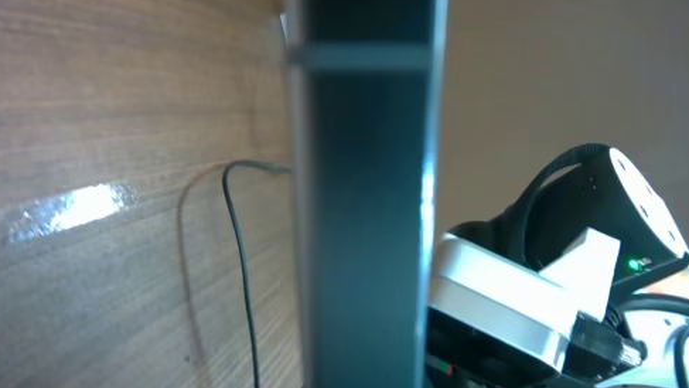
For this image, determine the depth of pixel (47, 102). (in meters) 0.261 meters
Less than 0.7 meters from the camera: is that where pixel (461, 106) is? No
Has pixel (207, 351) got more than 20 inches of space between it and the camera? No
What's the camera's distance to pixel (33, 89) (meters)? 0.255 meters
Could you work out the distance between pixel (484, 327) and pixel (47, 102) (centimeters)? 25.8 centimeters
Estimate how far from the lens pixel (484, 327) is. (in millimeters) 126 millimeters
